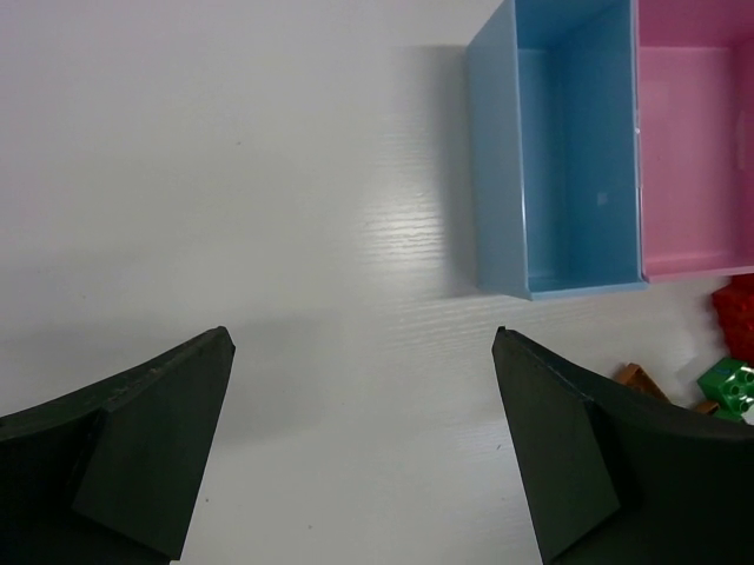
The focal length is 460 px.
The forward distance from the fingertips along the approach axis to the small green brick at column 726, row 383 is 8.0 cm.
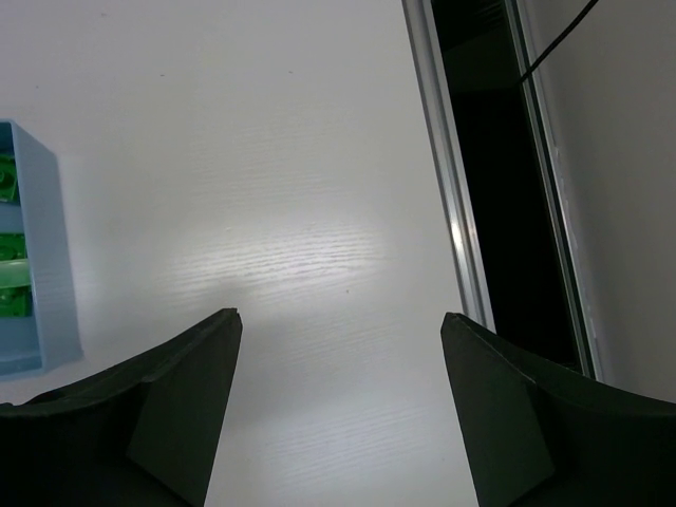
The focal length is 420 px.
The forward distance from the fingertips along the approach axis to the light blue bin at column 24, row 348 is 7.8 cm.
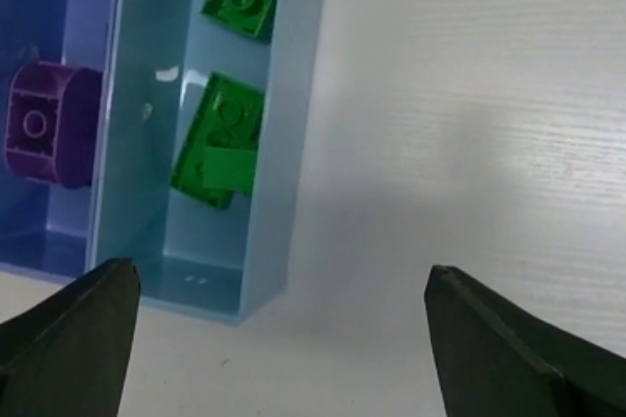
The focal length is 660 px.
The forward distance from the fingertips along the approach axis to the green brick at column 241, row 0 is 20.3 cm.
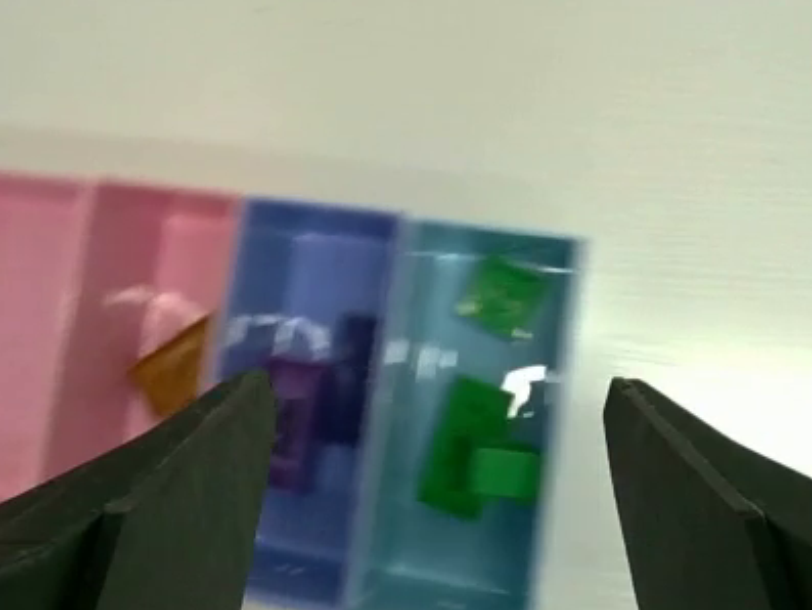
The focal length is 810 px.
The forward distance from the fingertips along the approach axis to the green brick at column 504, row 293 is 16.4 cm.
